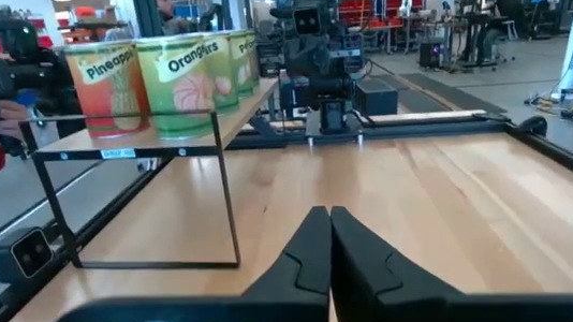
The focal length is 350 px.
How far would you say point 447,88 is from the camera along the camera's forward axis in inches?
190.12

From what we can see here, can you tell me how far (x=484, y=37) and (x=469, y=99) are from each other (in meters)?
2.617

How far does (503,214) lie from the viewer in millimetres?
439

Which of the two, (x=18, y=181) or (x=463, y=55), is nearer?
(x=18, y=181)

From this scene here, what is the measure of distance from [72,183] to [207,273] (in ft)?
8.733

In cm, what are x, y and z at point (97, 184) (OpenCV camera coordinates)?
(-135.8, 16.7, 253.5)

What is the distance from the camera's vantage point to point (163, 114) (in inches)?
13.12

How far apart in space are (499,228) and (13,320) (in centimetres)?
53.8

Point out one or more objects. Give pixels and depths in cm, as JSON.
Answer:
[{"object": "pineapple can", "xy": [113, 82], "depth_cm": 37.6}]

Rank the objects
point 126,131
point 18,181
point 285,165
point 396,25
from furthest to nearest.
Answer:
point 396,25
point 18,181
point 285,165
point 126,131

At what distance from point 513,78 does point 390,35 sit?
87.19 inches

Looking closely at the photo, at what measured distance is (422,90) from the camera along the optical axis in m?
4.828

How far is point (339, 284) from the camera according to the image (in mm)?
89

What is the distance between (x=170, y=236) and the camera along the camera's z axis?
1.528 feet

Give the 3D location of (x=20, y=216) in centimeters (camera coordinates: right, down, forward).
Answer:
(-170.8, 35.7, 227.6)

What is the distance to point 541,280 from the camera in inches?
12.78

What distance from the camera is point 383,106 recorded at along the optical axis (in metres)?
2.606

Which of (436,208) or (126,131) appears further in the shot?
(436,208)
